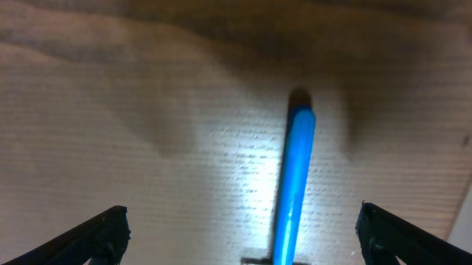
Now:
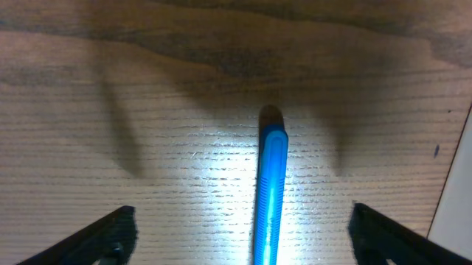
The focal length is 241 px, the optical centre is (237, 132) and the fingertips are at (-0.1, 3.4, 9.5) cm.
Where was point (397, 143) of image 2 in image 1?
[424, 130]
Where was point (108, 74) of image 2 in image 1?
[154, 54]
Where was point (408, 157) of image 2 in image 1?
[435, 145]
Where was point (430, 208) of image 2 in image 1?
[455, 199]
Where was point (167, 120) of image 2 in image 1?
[202, 97]
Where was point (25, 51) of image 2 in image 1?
[83, 31]
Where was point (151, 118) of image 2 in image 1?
[188, 95]
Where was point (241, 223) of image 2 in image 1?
[265, 200]
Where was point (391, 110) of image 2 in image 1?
[420, 97]
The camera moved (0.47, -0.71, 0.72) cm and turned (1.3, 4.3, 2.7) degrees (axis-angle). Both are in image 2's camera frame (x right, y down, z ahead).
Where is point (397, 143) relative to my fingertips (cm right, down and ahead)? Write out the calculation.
Match in image 1: (424, 130)
Lens distortion: small
Corrected for the turn = (424, 130) rotated by (-1.3, -4.3, -2.7) degrees = (396, 127)
Shift in y = 127 - 143 = -16 px
Pixels from centre = 127 - 132 = -5 px
Depth = (focal length × move down - pixels from centre × move ahead) / shift = (241 × (-0.71) - (-5) × 0.72) / (-16) = (-171.11 - (-3.6)) / (-16) = -167.51 / (-16) = 10.5 cm
Right of the camera = (x - centre x) × depth / focal length = (397 - 237) × 10.5 / 241 = 7.0 cm
Down from the camera = (y - centre y) × depth / focal length = (143 - 132) × 10.5 / 241 = 0.5 cm
Offset = (right, down, depth) - fingertips = (7.0, 0.5, 10.5) - (-0.1, 3.4, 9.5) = (7.1, -2.9, 1.0) cm
Would the fingertips close on that exact spot? no
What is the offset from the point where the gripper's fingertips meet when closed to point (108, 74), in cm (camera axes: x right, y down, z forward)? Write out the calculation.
Match in image 1: (154, 54)
Lens distortion: small
Corrected for the turn = (154, 54) rotated by (-1.3, -4.3, -2.7) degrees = (130, 62)
Shift in x = 130 - 108 = 22 px
Pixels from centre = 130 - 237 = -107 px
Depth = (focal length × move right - pixels from centre × move ahead) / shift = (241 × 0.47 - (-107) × 0.72) / 22 = (113.27 - (-77.04)) / 22 = 190.31 / 22 = 8.7 cm
Right of the camera = (x - centre x) × depth / focal length = (108 - 237) × 8.7 / 241 = -4.7 cm
Down from the camera = (y - centre y) × depth / focal length = (74 - 132) × 8.7 / 241 = -2.1 cm
Offset = (right, down, depth) - fingertips = (-4.7, -2.1, 8.7) - (-0.1, 3.4, 9.5) = (-4.6, -5.5, -0.8) cm
Would the fingertips close on that exact spot? no
